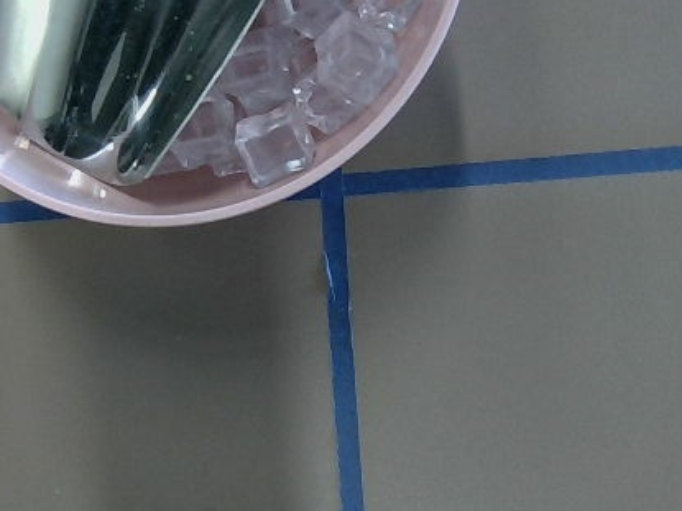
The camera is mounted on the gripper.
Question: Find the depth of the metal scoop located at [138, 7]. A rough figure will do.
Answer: 258 millimeters

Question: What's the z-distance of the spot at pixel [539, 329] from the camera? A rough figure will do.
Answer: 328 millimeters

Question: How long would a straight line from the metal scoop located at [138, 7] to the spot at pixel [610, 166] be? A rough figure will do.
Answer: 201 millimeters

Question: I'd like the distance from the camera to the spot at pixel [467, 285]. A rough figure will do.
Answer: 329 millimeters

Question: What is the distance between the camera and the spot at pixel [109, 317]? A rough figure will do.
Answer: 333 millimeters

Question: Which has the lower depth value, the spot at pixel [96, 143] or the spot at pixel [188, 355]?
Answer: The spot at pixel [96, 143]

